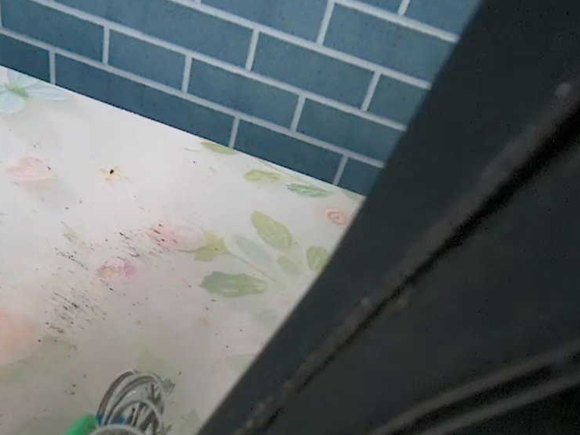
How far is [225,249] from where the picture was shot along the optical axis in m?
0.414

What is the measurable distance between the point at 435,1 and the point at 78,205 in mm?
364

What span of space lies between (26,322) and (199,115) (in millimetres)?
367

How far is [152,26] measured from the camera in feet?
1.922

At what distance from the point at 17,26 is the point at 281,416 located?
0.654 metres

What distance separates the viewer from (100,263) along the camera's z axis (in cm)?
35.4

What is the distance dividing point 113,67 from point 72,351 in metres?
0.397

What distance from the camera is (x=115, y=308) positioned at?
323 millimetres

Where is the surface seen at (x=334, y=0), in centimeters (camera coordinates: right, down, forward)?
(3.4, -17.8, 55.9)

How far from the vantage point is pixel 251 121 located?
0.617m

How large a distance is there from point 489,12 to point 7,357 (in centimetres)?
28.6

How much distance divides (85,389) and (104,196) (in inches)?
7.45

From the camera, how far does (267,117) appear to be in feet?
2.010

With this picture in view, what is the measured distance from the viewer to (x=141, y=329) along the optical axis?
1.035 ft

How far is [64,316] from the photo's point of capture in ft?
0.994

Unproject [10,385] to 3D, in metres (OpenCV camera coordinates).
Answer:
(-0.149, 0.082, 0.252)

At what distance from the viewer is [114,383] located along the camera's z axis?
0.900ft

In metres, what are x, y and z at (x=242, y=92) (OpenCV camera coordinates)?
(-0.056, -0.117, 0.605)
